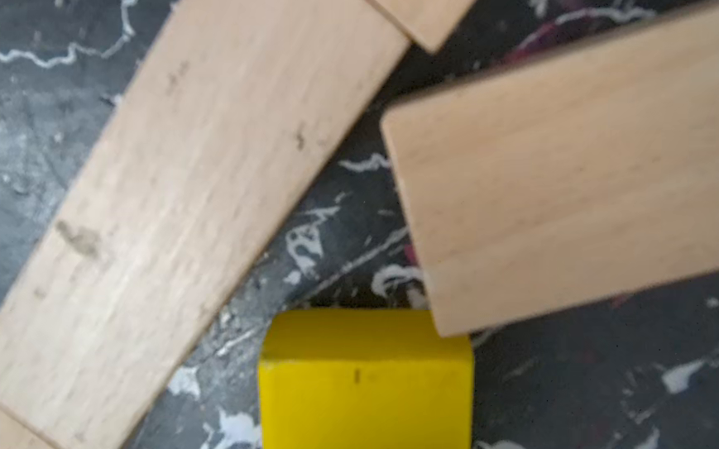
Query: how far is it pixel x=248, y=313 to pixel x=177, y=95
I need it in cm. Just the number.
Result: 3.7
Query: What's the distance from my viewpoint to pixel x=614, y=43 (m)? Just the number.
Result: 0.063
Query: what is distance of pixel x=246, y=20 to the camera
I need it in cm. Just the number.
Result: 6.6
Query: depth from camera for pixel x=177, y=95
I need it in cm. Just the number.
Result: 6.9
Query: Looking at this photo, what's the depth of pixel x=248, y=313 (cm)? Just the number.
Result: 9.3
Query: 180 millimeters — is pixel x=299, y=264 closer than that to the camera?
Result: Yep
